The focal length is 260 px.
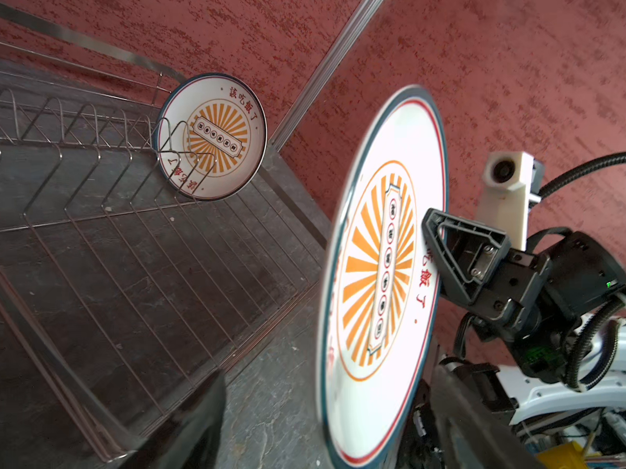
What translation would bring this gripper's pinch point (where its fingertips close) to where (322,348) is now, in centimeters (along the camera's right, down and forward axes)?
(-0.2, -1.9, -1.7)

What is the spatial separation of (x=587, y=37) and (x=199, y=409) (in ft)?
2.815

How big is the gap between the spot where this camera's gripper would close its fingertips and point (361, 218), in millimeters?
63

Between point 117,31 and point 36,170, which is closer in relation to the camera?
point 36,170

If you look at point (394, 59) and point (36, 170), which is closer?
point (36, 170)

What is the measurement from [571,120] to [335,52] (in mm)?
609

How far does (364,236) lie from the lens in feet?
0.397

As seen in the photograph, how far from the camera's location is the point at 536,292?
198mm

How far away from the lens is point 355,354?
0.413 feet

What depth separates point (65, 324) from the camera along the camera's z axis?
241mm

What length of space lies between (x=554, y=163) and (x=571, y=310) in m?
0.488

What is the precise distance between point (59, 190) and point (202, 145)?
17.4 cm

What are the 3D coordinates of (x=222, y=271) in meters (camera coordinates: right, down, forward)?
(-0.129, 0.050, 0.392)

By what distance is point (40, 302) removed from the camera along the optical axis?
24.0 centimetres

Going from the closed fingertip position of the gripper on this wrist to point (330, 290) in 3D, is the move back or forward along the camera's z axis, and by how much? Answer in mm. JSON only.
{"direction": "back", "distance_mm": 17}

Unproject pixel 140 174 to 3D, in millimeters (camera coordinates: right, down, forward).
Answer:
(-256, -84, 410)

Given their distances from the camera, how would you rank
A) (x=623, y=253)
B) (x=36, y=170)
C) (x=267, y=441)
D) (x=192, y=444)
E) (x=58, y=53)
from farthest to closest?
1. (x=623, y=253)
2. (x=58, y=53)
3. (x=36, y=170)
4. (x=267, y=441)
5. (x=192, y=444)

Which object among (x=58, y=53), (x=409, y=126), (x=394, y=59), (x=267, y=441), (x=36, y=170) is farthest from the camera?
(x=394, y=59)

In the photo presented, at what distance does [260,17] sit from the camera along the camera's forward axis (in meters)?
0.576

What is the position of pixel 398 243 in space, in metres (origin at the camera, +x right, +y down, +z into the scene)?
(0.055, 0.005, 0.164)

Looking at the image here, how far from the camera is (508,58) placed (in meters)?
0.579

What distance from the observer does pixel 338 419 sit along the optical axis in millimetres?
101

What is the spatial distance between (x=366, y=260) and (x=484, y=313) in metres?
0.139

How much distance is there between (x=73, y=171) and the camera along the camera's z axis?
0.340 meters

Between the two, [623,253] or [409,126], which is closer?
[409,126]

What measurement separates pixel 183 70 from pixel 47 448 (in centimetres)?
59.3

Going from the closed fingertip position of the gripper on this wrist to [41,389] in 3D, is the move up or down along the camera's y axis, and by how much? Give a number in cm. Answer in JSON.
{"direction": "down", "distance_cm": 5.7}
